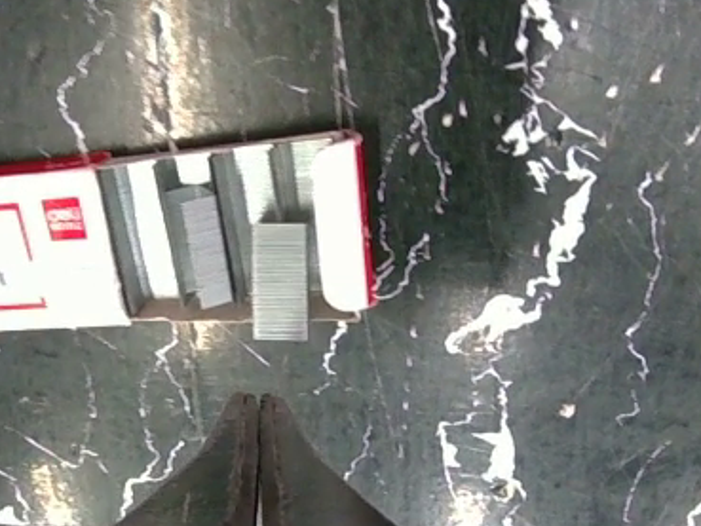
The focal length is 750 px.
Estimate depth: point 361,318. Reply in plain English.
The z-distance from the camera to point 361,318 is 17.9 centimeters.
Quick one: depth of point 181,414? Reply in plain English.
Point 181,414 sits 19.5 centimeters from the camera.
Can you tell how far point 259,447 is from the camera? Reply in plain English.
Relative to the camera, point 259,447 sits at a depth of 11.1 centimeters.
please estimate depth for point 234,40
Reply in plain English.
The estimated depth of point 234,40 from the camera is 15.8 centimeters.
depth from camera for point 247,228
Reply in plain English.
Point 247,228 has a depth from the camera of 16.8 centimeters.
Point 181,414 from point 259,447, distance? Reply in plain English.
Straight-line distance, point 181,414 to point 259,447: 9.1 centimeters.
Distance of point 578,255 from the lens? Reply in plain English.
The distance from the camera to point 578,255 is 16.8 centimeters.
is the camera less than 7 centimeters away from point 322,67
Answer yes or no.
No.
